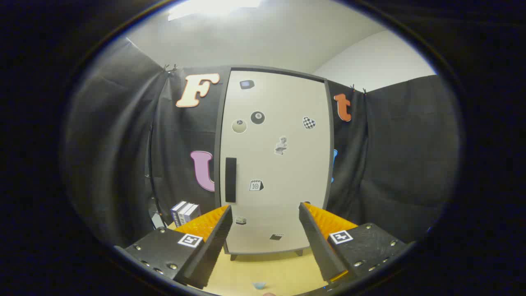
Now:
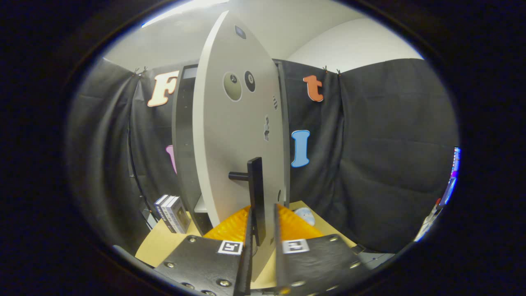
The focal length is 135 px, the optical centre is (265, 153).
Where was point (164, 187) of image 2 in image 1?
[181, 193]
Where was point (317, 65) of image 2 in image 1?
[345, 83]
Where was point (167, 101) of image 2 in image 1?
[198, 104]
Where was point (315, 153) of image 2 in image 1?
[340, 172]
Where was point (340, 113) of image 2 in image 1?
[365, 133]
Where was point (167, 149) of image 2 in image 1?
[192, 154]
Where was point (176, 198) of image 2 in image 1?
[195, 206]
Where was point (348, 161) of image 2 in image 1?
[368, 181]
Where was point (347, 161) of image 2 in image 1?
[368, 181]
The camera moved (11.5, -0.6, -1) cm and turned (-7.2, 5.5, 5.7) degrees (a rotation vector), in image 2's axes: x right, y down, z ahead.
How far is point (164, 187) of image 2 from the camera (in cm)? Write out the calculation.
Same point in image 1: (181, 193)
Lens distortion: too large to triangulate
Depth by eye ≈ 72.1 cm
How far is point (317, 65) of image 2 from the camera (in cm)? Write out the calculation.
Same point in image 1: (345, 83)
Lens distortion: too large to triangulate
Depth by eye ≈ 131.4 cm
